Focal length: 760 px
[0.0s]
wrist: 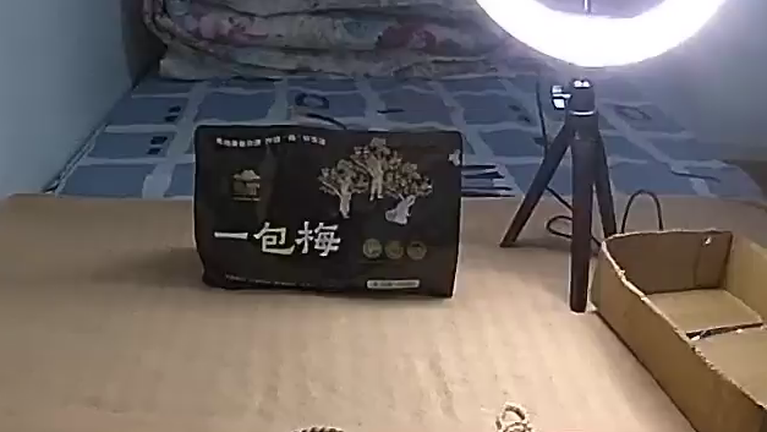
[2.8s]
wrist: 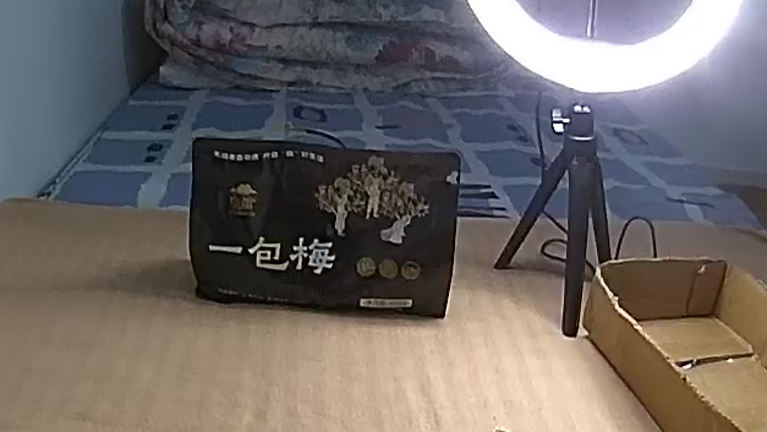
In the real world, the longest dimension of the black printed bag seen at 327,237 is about 9.4 in.
